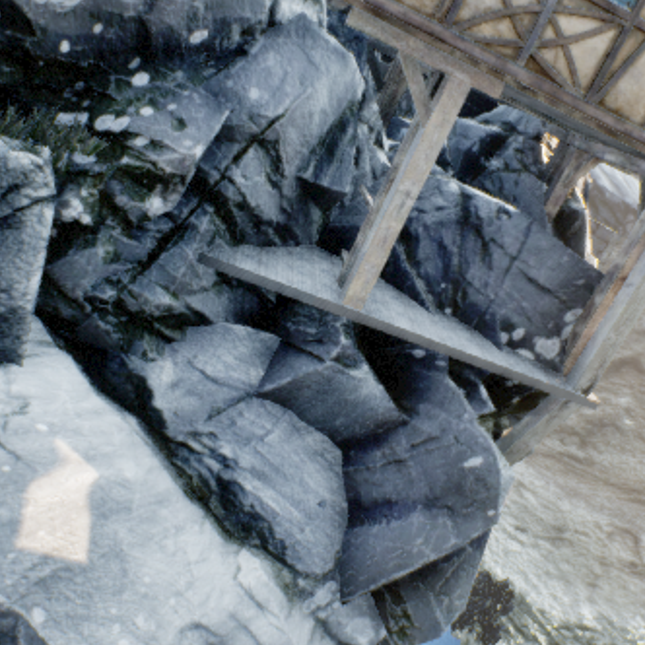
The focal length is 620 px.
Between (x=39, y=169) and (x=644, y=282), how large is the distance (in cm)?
665

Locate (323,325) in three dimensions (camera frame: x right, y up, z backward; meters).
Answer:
(0.03, 0.00, -7.84)

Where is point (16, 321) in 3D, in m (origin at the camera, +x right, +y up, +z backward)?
(-2.49, 0.04, -5.34)

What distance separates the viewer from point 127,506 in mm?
5587

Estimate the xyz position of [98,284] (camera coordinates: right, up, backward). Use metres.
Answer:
(-2.21, 0.41, -6.37)

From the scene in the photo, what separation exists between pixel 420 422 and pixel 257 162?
3.73 meters

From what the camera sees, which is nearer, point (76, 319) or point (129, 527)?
point (129, 527)

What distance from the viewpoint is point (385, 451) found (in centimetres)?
788

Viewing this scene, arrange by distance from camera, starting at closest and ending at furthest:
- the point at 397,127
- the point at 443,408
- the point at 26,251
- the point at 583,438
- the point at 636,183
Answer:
the point at 26,251 < the point at 443,408 < the point at 397,127 < the point at 583,438 < the point at 636,183

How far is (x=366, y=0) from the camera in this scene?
18.6 feet

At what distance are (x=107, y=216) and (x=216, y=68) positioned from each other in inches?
75.0

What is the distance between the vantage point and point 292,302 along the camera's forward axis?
871 cm

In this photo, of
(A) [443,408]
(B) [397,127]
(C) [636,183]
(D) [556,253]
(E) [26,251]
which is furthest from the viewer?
(C) [636,183]

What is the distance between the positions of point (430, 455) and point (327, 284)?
2437 millimetres

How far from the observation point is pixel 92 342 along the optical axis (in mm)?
6756

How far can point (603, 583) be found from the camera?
1596cm

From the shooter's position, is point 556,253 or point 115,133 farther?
point 556,253

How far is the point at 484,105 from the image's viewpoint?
1265 centimetres

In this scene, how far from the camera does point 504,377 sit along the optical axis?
27.6 feet

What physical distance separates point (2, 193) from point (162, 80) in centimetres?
197

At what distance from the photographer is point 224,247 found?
7.25 meters

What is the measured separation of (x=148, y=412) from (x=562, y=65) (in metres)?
5.65

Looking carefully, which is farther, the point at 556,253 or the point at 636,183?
the point at 636,183
